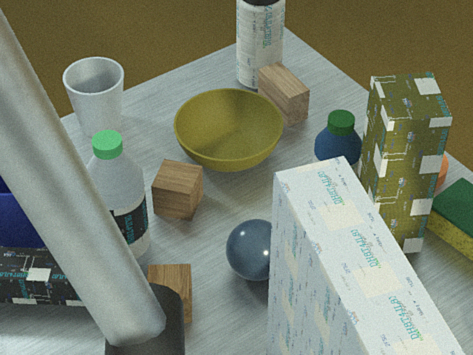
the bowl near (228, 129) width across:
13.3cm.
